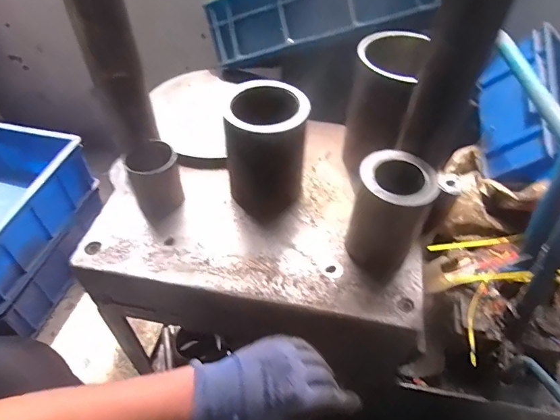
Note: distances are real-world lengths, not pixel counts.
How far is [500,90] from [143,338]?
911 mm

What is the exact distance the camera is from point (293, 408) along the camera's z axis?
1.259ft

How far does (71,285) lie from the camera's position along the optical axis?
3.248 feet

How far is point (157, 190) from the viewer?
0.587 meters

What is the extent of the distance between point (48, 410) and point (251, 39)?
0.659m

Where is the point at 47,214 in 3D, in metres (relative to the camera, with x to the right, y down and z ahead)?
(-0.508, 0.010, 0.888)

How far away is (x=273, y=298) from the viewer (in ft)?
1.654

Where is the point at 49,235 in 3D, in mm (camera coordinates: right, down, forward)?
(-512, 57, 903)

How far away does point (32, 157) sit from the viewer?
0.995 m

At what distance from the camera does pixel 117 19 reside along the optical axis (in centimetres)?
44.6

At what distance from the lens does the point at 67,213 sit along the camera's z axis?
940 mm

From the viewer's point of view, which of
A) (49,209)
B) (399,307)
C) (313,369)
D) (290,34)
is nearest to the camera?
(313,369)

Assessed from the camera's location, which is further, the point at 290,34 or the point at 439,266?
the point at 290,34

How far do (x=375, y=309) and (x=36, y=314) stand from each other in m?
0.791

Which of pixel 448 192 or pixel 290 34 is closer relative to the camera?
pixel 448 192

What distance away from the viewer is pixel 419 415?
28.95 inches

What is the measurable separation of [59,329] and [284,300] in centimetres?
69.5

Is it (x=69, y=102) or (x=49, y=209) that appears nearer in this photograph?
(x=49, y=209)

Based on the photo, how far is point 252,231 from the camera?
568 millimetres

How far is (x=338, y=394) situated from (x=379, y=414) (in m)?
0.409

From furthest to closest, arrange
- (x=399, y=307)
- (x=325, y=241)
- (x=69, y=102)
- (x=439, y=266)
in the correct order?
(x=69, y=102), (x=439, y=266), (x=325, y=241), (x=399, y=307)

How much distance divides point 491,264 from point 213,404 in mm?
454

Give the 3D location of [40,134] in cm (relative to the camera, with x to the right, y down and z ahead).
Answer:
(-57.1, -18.1, 97.0)
